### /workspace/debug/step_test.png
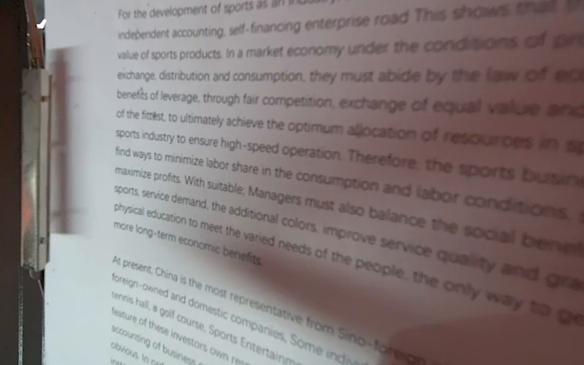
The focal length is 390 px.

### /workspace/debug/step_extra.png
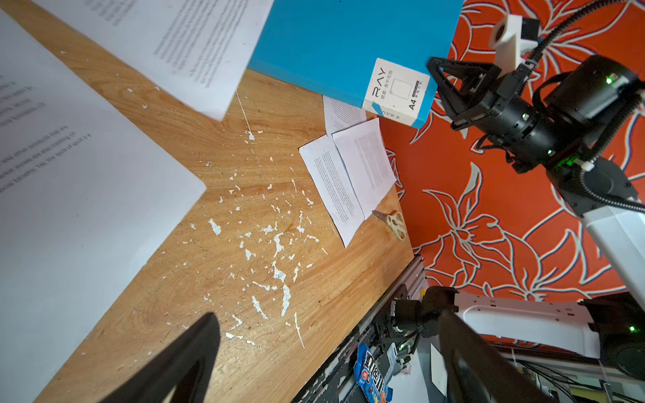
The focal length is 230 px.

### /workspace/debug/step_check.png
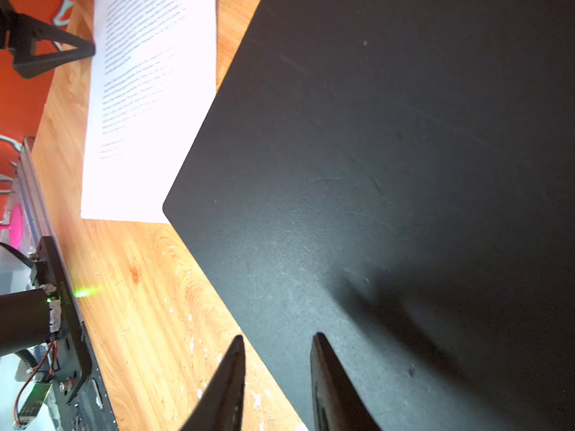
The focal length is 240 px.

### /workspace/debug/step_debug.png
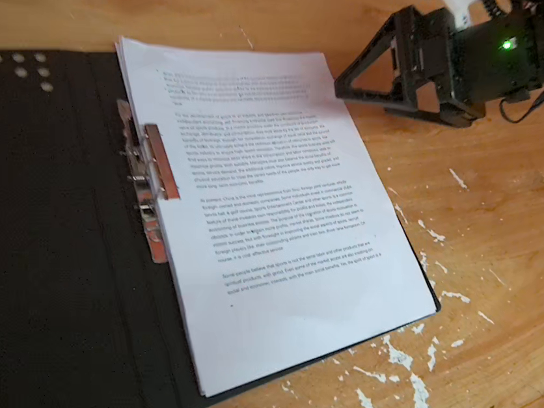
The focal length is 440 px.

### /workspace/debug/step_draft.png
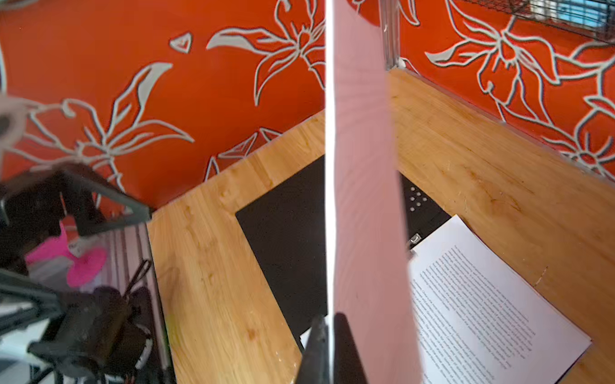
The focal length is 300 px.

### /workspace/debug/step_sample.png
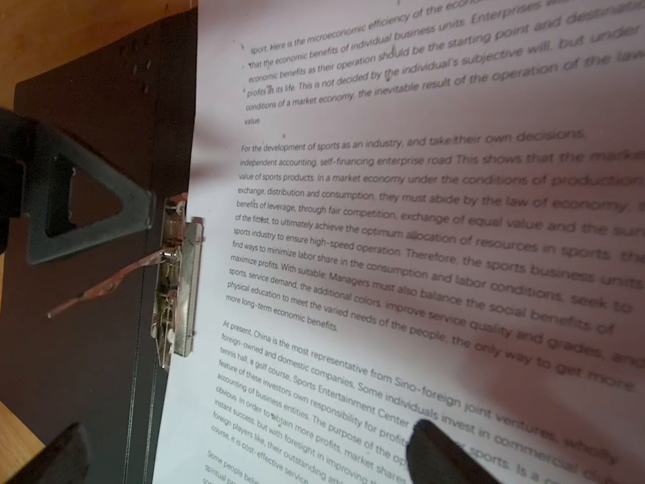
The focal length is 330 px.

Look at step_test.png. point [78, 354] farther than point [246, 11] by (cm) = 4
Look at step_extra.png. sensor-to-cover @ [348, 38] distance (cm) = 33
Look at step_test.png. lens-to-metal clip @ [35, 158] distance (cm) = 12
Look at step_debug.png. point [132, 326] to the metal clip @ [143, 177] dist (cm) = 11
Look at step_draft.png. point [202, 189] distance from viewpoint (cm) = 70
